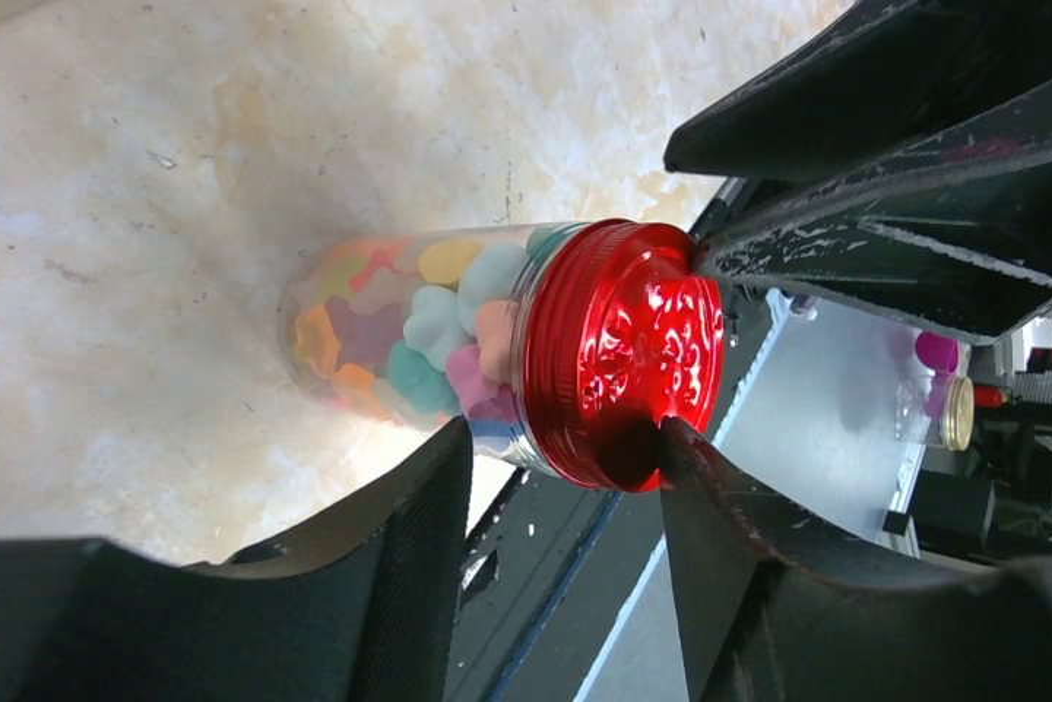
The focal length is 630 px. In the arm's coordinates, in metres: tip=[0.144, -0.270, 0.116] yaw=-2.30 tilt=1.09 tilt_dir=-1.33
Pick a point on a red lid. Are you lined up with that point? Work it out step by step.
Red lid: pixel (626, 315)
Spot straight below the gripper: (565, 433)
Gap right in the picture ≈ 0.001 m
Gap up in the picture ≈ 0.028 m
Picture right, in the arm's axes = (cos(yaw), sin(yaw)) = (cos(-2.30), sin(-2.30)) = (-0.666, -0.746)
Picture up, in the arm's axes = (-sin(yaw), cos(yaw)) = (0.746, -0.666)
Move = gap right × picture right + gap up × picture up = 0.001 × (-0.666, -0.746) + 0.028 × (0.746, -0.666) = (0.020, -0.019) m
Goal = tip + move = (0.144, -0.270) + (0.020, -0.019) = (0.164, -0.289) m
Length of the move = √(0.020² + (-0.019)²) = 0.028 m
Lined up (within 0.02 m)? 0.028 ≥ 0.02, so no
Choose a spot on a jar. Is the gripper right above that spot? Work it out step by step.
Jar: pixel (535, 328)
Spot straight below the gripper: (565, 433)
Gap right in the picture ≈ -0.014 m
Gap up in the picture ≈ 0.025 m
Picture right, in the arm's axes = (cos(yaw), sin(yaw)) = (cos(-2.30), sin(-2.30)) = (-0.666, -0.746)
Picture up, in the arm's axes = (-sin(yaw), cos(yaw)) = (0.746, -0.666)
Move = gap right × picture right + gap up × picture up = -0.014 × (-0.666, -0.746) + 0.025 × (0.746, -0.666) = (0.028, -0.006) m
Goal = tip + move = (0.144, -0.270) + (0.028, -0.006) = (0.172, -0.276) m
Length of the move = √(0.028² + (-0.006)²) = 0.029 m
Lined up (within 0.02 m)? 0.029 ≥ 0.02, so no
